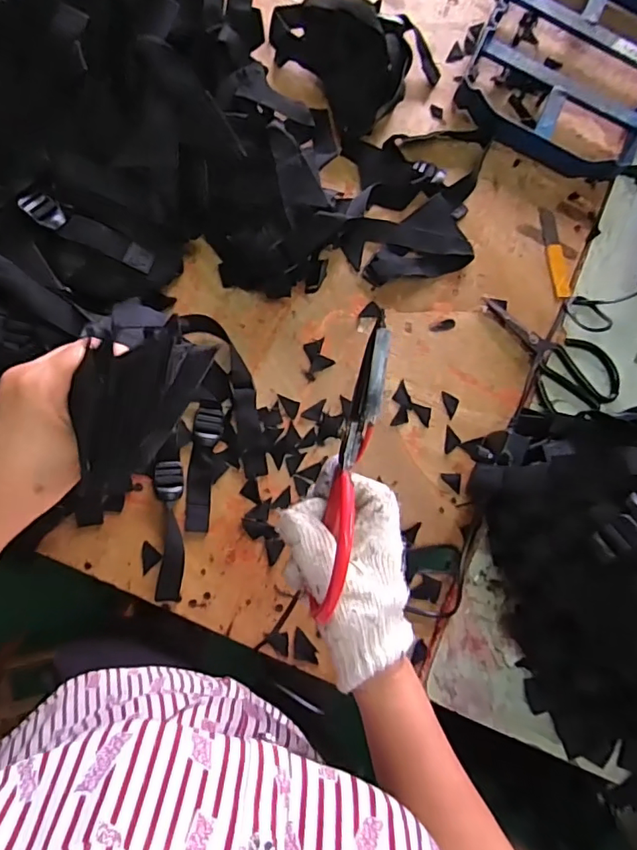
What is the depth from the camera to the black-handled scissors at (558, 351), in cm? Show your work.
Opposite edges: (484, 300), (615, 399)
True size across the line of sight ≈ 18.5 cm
Apparent size = √((615 - 484)² + (399 - 300)²) = 164 px
Focal length ≈ 520 px
Depth = focal length × true size / apparent size = 520 × 18.5 / 164 = 58.7 cm
